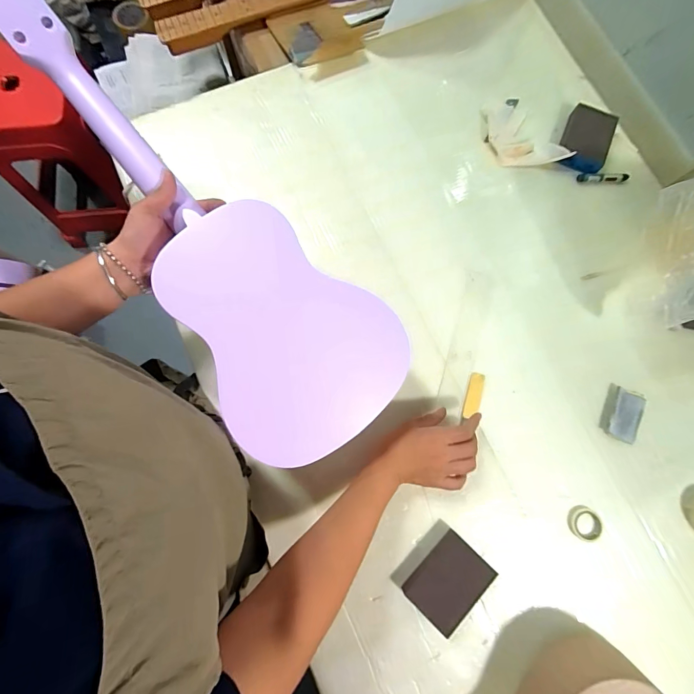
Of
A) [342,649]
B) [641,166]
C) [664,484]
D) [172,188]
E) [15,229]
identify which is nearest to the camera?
[172,188]

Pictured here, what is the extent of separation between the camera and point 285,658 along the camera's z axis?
0.884 ft

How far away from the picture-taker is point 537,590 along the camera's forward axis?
465 mm

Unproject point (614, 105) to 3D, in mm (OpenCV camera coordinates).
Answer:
(439, -396, 594)

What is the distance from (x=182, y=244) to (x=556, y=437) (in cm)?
52.4

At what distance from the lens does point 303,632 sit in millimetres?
290

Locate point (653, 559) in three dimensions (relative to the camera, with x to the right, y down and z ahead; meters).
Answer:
(0.400, 0.277, 0.472)

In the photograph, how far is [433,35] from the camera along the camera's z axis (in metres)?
0.60

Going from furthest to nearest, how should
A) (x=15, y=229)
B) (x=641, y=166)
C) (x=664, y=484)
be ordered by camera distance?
1. (x=15, y=229)
2. (x=641, y=166)
3. (x=664, y=484)

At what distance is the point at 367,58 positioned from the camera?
59.9 centimetres

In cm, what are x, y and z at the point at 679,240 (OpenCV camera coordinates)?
(36.1, -11.5, 39.3)

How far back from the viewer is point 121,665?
15.4cm

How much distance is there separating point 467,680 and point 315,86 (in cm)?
87.2

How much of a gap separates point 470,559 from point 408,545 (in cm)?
7.7

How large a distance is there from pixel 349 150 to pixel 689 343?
0.58 m

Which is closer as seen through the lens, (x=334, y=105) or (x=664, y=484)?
(x=664, y=484)

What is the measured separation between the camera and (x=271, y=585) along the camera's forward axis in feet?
1.07

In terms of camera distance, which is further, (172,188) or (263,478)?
(263,478)

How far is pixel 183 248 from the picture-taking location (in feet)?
1.18

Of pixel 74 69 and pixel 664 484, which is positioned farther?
pixel 664 484

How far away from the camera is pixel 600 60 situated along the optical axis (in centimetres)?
58.7

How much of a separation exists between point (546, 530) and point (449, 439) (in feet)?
0.63

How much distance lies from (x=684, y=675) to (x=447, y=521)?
33.3 centimetres
